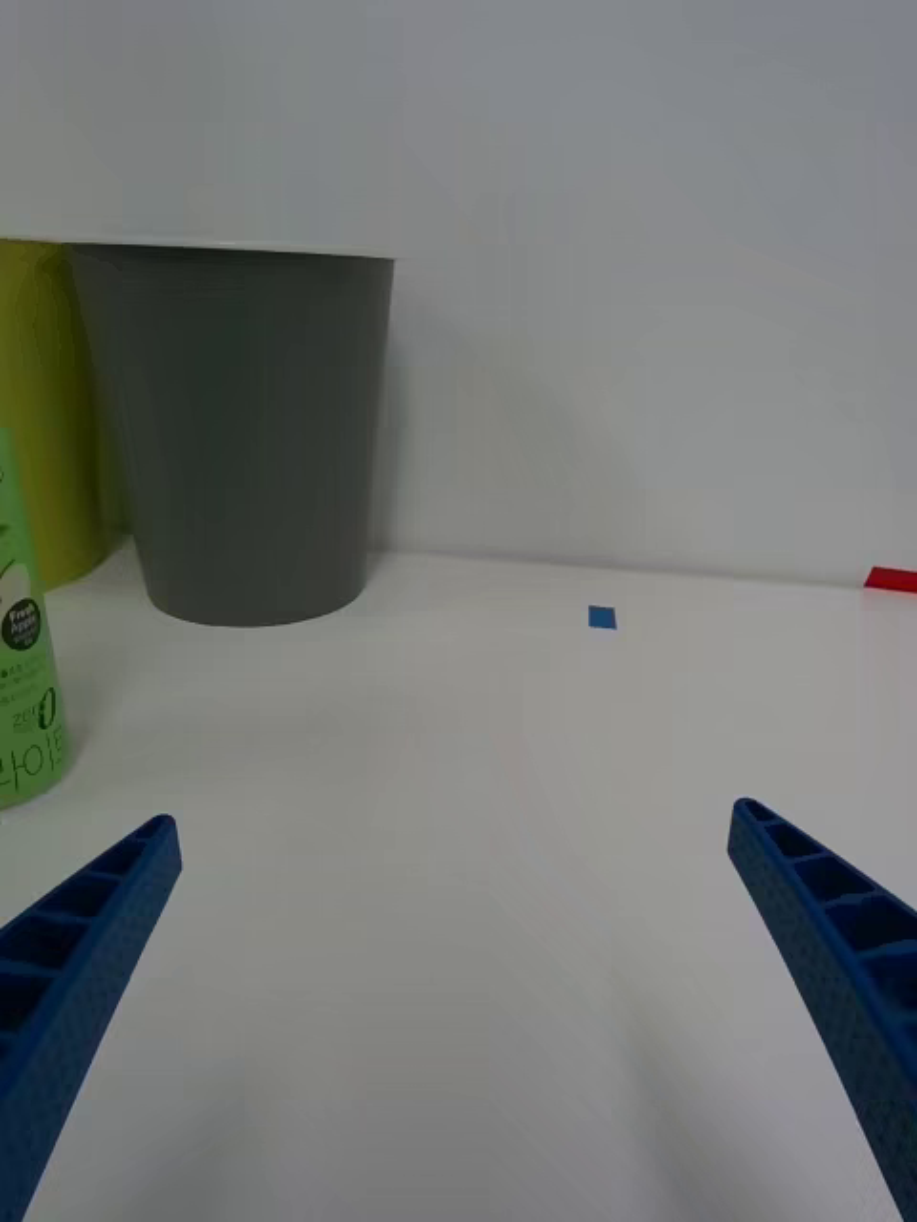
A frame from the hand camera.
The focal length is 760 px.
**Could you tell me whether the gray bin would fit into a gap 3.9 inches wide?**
no

